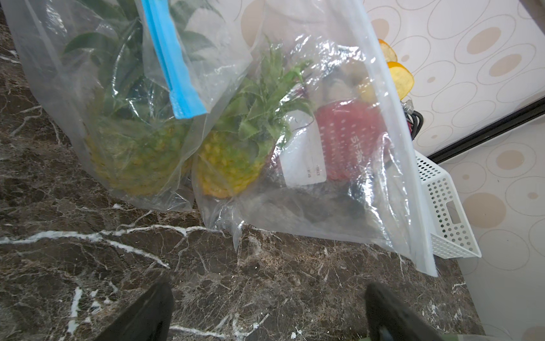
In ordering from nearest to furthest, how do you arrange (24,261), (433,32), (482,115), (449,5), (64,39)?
(64,39)
(24,261)
(449,5)
(433,32)
(482,115)

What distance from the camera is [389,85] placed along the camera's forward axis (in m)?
0.16

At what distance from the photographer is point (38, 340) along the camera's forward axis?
195 millimetres

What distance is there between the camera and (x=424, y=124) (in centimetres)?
72.3

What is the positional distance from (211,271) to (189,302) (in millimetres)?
44

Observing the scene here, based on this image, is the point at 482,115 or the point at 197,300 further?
the point at 482,115

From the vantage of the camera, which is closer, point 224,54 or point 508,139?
point 224,54

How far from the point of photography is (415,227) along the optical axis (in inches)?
6.30

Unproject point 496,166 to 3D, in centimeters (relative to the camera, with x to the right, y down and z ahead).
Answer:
(70.6, -1.2, 70.0)

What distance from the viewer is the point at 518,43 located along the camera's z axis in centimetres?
51.7

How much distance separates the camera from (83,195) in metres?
0.26

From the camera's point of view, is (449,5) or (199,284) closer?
(199,284)

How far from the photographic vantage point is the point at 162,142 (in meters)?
0.20

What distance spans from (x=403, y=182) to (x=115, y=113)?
0.21m

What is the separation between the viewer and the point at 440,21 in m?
0.48

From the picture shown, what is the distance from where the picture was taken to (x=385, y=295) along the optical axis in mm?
83

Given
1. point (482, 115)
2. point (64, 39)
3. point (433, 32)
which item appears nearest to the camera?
point (64, 39)

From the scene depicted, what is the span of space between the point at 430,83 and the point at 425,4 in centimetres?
21.3

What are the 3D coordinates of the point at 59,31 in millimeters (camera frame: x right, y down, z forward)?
(-137, -83, 135)

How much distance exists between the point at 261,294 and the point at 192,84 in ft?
1.00

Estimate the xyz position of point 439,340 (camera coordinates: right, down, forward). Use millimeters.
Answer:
(49, 47, 64)

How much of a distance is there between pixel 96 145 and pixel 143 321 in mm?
196

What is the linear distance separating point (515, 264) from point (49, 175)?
1.03 metres
